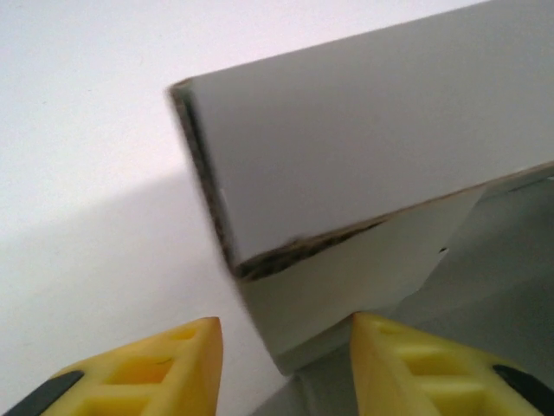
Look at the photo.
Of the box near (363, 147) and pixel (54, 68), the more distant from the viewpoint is pixel (54, 68).
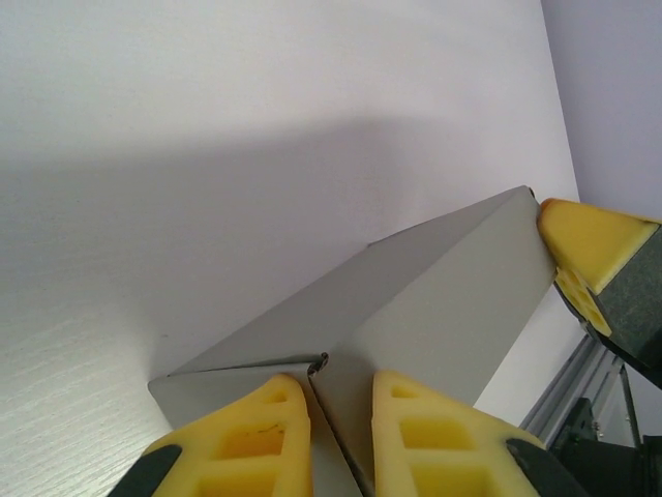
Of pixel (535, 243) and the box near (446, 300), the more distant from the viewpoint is pixel (535, 243).
